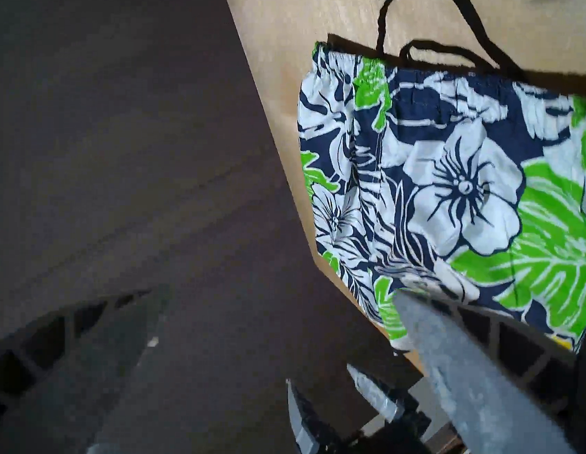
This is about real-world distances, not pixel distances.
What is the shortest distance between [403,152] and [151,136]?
90.0 centimetres

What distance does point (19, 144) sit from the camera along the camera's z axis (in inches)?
31.88

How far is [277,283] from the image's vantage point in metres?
1.593

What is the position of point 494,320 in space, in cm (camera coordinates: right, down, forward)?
(4.8, 2.3, 7.8)

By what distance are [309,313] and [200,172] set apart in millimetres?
1051

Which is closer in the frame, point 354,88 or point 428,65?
point 428,65

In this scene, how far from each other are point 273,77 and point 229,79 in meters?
0.605

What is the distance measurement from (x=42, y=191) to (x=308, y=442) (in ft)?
3.309

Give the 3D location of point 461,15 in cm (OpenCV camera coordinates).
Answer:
(11.0, -13.5, 19.4)

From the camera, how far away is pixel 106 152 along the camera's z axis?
3.093 feet

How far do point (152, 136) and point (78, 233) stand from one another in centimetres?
40.1

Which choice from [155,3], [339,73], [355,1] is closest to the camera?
[355,1]

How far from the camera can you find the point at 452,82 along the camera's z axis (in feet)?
0.714

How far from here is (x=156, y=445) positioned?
1.806 meters

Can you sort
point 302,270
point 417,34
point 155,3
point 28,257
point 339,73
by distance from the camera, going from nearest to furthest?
point 417,34, point 339,73, point 155,3, point 28,257, point 302,270

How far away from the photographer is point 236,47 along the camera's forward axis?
970 mm

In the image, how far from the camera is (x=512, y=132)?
20.0 centimetres

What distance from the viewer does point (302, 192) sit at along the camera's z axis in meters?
0.656

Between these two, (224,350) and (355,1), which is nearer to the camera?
(355,1)

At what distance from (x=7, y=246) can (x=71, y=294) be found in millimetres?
284

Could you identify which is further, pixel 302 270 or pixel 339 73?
pixel 302 270

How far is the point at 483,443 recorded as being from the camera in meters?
0.068

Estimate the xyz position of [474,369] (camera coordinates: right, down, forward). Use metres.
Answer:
(0.040, 0.032, 0.072)
